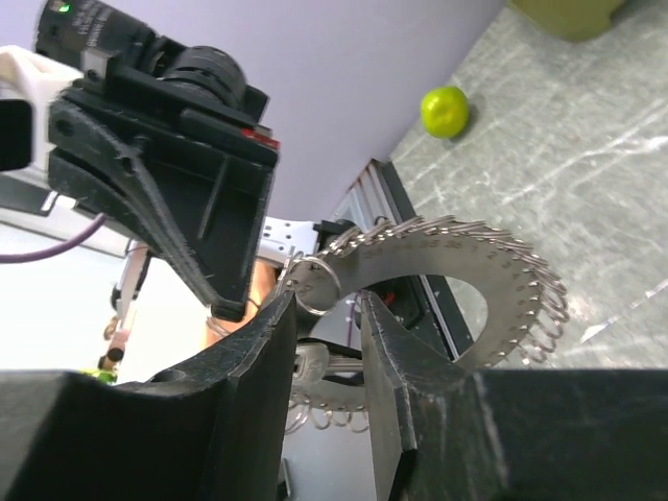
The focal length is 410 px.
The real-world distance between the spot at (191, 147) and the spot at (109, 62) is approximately 49 mm.
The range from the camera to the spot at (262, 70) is 696 mm.
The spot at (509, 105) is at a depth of 558 mm.
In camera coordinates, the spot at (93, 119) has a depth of 177 mm.
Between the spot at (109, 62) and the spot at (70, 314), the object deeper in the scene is the spot at (70, 314).
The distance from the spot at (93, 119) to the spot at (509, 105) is 528 mm.
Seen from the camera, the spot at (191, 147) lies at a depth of 192 mm.
